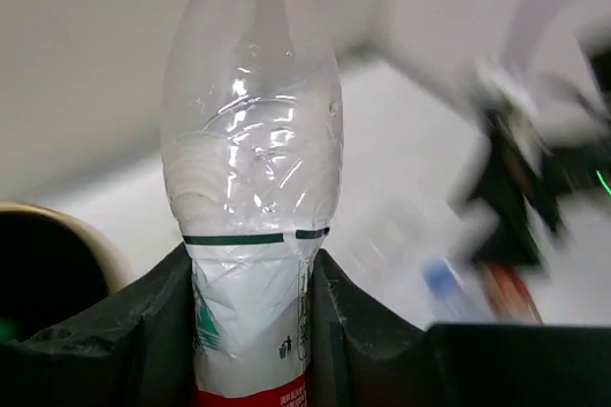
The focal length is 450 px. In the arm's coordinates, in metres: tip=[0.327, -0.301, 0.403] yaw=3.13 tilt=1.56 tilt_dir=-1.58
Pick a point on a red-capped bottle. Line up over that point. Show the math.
Red-capped bottle: pixel (250, 132)
Spot straight below the gripper: (255, 255)
Error right in the image ≈ -0.002 m
Error up in the image ≈ 0.013 m
Image right, in the arm's axes = (cos(yaw), sin(yaw)) = (cos(3.13), sin(3.13)) = (-1.000, 0.012)
Image up, in the arm's axes = (-sin(yaw), cos(yaw)) = (-0.012, -1.000)
Move = error right × image right + error up × image up = -0.002 × (-1.000, 0.012) + 0.013 × (-0.012, -1.000) = (0.002, -0.013) m
New position = tip + move = (0.327, -0.301) + (0.002, -0.013) = (0.329, -0.314) m
Length of the move = √(0.002² + (-0.013)²) = 0.013 m
Lined up already (within 0.02 m)? 0.013 < 0.02, so yes
